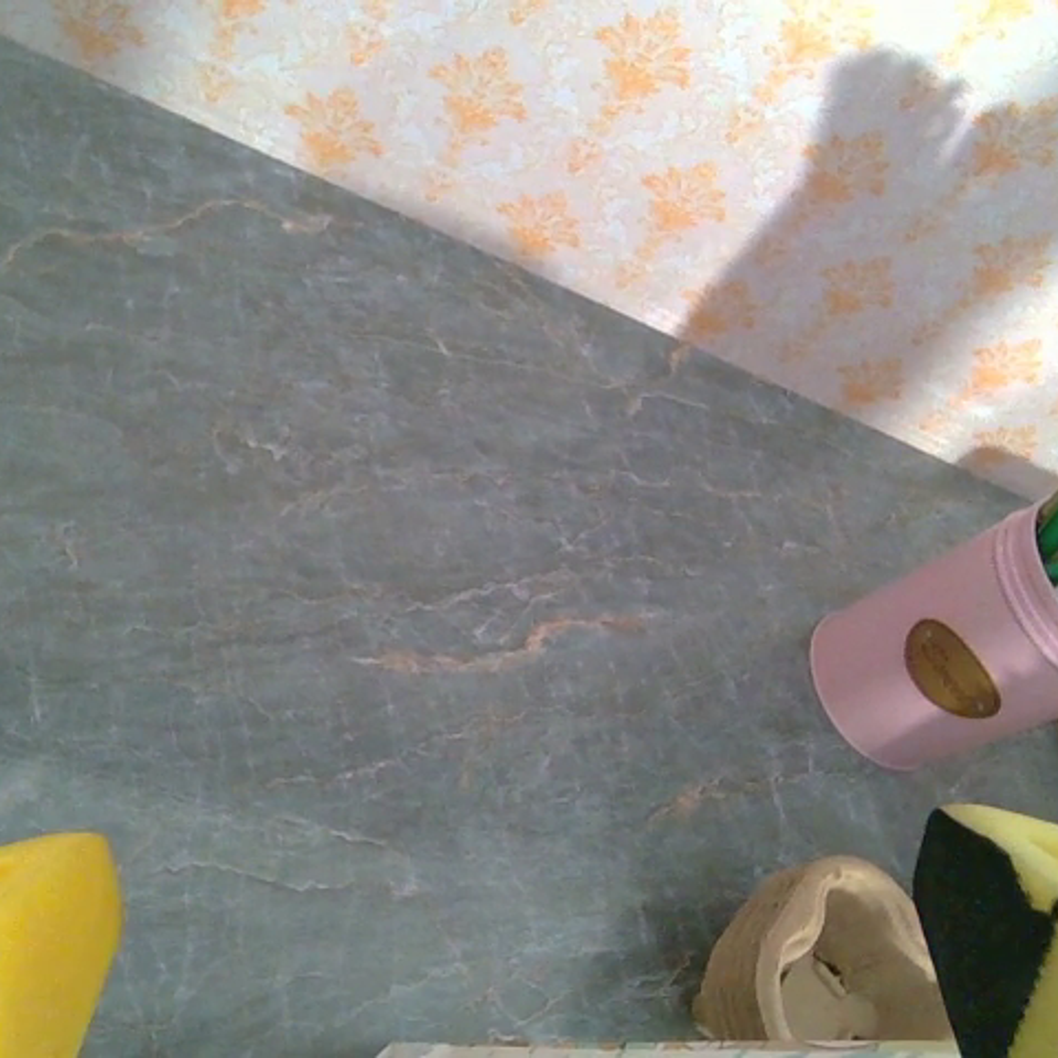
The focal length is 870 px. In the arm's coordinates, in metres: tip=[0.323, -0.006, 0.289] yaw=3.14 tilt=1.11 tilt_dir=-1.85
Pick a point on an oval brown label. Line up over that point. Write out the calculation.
Oval brown label: at (951, 677)
Spot straight below the gripper: (147, 1021)
Gap right in the image ≈ 0.354 m
Gap up in the image ≈ 0.163 m
Image right, in the arm's axes = (cos(yaw), sin(yaw)) = (cos(3.14), sin(3.14)) = (-1.000, 0.002)
Image up, in the arm's axes = (-sin(yaw), cos(yaw)) = (-0.002, -1.000)
Move = gap right × image right + gap up × image up = 0.354 × (-1.000, 0.002) + 0.163 × (-0.002, -1.000) = (-0.354, -0.162) m
New position = tip + move = (0.323, -0.006) + (-0.354, -0.162) = (-0.031, -0.168) m
Distance to move = √((-0.354)² + (-0.162)²) = 0.389 m
Lined up before the move (within 0.02 m)? 0.389 ≥ 0.02, so no
